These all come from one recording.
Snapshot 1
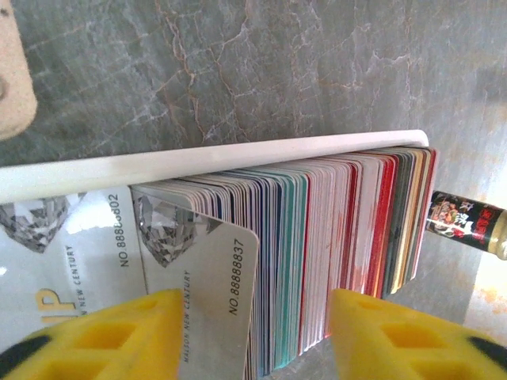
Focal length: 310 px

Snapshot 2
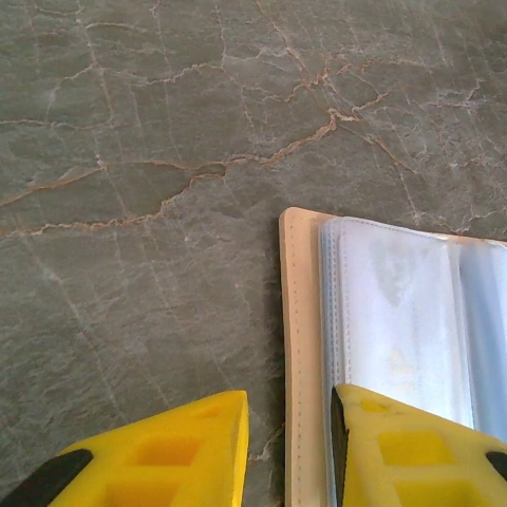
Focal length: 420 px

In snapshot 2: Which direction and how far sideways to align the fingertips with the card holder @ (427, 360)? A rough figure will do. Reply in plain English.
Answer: Centering the tool tip on the card holder @ (427, 360) calls for a sideways translation of 5 cm right.
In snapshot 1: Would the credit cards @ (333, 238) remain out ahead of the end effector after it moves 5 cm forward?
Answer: no
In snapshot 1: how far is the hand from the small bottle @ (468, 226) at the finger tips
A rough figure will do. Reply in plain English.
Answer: From the fingertips, the distance to the small bottle @ (468, 226) comes to 22 cm.
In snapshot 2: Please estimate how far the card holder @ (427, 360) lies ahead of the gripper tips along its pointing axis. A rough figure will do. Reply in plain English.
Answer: Counting only the direction the gripper points, the card holder @ (427, 360) is ahead of the jaw tips by 4 cm.
